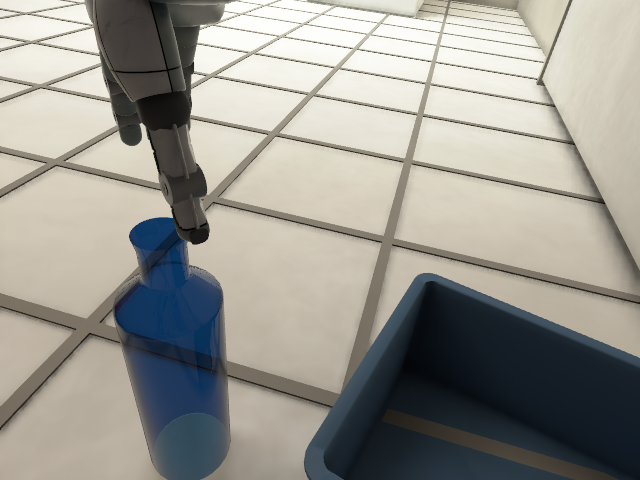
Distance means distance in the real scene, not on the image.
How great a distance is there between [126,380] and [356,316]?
0.268 metres

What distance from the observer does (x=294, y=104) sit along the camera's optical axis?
44.76 inches

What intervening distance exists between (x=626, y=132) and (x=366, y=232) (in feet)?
1.733

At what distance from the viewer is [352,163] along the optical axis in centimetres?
89.4

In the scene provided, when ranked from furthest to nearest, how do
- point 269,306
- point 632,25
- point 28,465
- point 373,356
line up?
point 632,25 → point 269,306 → point 28,465 → point 373,356

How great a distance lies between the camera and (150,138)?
19.4cm

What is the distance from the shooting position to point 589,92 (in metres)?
1.029

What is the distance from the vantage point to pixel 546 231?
29.72 inches

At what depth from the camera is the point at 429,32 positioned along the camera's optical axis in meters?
2.096

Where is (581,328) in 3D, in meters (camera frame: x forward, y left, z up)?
(0.572, -0.341, -0.115)

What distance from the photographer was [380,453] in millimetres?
407

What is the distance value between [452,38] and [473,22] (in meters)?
0.564

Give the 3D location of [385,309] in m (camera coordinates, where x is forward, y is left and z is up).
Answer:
(0.565, -0.084, -0.090)

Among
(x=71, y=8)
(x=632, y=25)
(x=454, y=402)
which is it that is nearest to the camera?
(x=454, y=402)

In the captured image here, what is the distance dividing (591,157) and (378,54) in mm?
962

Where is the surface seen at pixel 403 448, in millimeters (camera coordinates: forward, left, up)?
(413, -79, -197)

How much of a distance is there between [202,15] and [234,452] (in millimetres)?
355

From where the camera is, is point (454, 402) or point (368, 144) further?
point (368, 144)

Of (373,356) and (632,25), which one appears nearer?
(373,356)

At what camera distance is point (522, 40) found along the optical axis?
2158 millimetres

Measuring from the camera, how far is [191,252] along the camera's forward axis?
620 millimetres

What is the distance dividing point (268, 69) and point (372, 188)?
0.743m

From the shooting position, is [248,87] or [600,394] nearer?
[600,394]
